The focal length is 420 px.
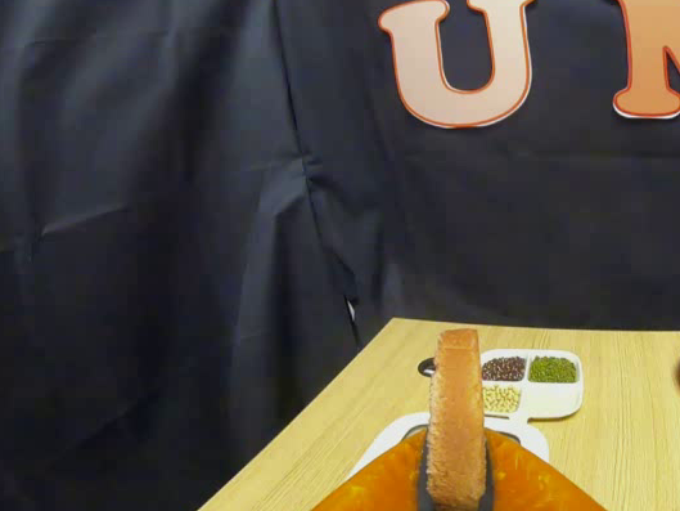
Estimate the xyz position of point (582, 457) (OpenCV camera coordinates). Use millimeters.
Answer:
(241, 252, 343)

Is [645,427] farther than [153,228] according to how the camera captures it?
No

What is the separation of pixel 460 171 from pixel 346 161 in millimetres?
276

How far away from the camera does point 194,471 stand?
75.6cm

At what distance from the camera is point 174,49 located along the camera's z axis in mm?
698

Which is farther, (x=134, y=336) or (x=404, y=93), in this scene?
(x=404, y=93)

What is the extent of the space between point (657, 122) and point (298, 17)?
81.4 cm

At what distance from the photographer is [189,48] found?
723mm

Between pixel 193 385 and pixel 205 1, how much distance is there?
896mm

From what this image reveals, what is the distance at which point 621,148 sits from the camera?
22.22 inches

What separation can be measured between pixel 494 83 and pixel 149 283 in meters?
0.749

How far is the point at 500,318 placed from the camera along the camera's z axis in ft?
2.765

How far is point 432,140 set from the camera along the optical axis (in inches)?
31.30

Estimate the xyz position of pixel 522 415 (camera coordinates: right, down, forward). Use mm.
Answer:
(203, 218, 427)

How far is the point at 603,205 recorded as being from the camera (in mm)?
621

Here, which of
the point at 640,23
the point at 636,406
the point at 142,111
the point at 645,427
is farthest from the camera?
the point at 142,111

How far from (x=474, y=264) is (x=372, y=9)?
26.57 inches

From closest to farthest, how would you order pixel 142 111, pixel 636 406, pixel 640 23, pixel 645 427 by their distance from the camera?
pixel 645 427 < pixel 636 406 < pixel 640 23 < pixel 142 111

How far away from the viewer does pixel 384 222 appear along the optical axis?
3.136ft

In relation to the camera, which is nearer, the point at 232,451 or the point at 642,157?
the point at 642,157

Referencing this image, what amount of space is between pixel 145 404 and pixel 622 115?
1035mm

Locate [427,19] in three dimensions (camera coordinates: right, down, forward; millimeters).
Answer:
(136, -531, 697)

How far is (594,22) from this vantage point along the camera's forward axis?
1.646 ft
